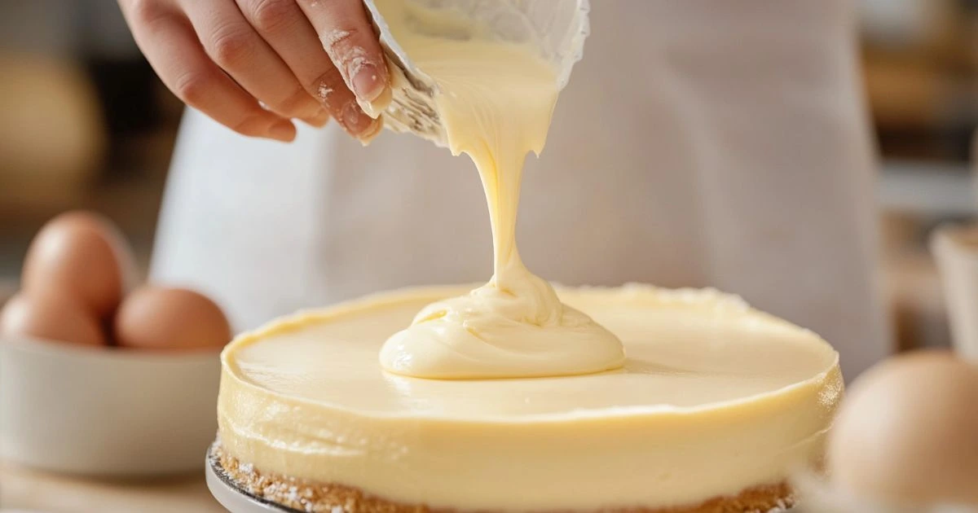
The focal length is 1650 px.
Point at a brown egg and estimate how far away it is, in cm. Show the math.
Location: (170, 321)
Edge pixels: (116, 317), (229, 326)
Size in pixels = √((229 - 116)² + (326 - 317)²) = 113 px
Real size ≈ 5.3 cm
Distance = focal length · real size / size in pixels = 1650 · 5.3 / 113 = 77.4 cm
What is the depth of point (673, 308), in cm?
69.6
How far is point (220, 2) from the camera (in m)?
0.609
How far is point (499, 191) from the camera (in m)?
0.622
